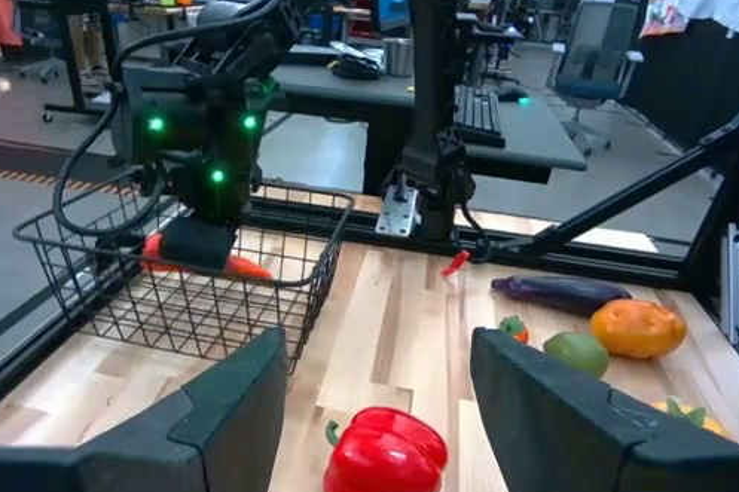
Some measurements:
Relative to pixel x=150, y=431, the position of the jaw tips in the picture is higher.
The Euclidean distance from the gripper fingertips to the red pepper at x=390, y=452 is 9.6 in.
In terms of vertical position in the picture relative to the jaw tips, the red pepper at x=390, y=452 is further down.
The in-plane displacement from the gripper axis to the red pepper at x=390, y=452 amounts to 1.0 in to the right and 6.9 in down.
